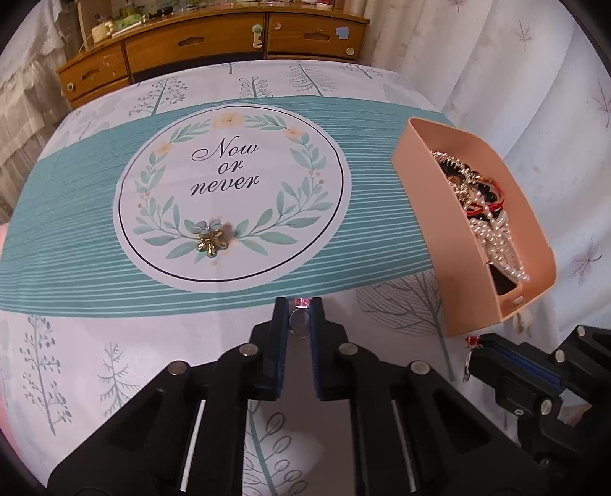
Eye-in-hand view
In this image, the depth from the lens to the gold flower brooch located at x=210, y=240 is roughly 5.7in.
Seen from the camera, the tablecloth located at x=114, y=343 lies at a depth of 4.2in.
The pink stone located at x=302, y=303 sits 5.3in from the camera.
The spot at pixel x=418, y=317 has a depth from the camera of 5.4in.
